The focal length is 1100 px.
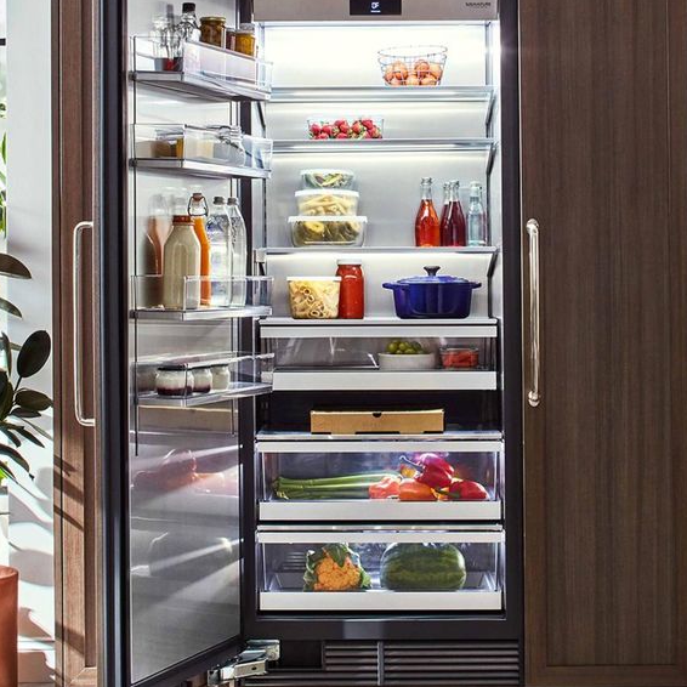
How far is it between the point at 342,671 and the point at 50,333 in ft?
4.60

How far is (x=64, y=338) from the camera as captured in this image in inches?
121

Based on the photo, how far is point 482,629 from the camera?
10.2 ft

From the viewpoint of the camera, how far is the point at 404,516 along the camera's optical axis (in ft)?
10.4

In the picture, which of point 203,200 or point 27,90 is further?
point 27,90

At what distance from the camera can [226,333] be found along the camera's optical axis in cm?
313

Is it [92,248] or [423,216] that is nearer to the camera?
[92,248]

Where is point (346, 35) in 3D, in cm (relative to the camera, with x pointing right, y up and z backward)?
(1, 96, -342)

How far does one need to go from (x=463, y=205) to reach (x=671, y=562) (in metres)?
1.24

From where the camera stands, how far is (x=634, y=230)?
303 cm

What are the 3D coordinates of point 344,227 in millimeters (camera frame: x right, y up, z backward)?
(2, 348, -3295)

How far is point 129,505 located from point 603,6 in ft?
6.06

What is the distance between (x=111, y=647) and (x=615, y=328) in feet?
5.15

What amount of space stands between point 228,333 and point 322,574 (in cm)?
75

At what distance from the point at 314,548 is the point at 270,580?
0.17 metres

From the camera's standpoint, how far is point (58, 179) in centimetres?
305

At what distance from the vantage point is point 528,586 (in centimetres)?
307

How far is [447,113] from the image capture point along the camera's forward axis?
344 cm

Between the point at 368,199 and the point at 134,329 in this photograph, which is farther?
the point at 368,199

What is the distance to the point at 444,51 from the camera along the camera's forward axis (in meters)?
3.27

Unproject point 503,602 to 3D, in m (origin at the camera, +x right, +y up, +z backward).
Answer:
(0.46, -0.74, -3.14)
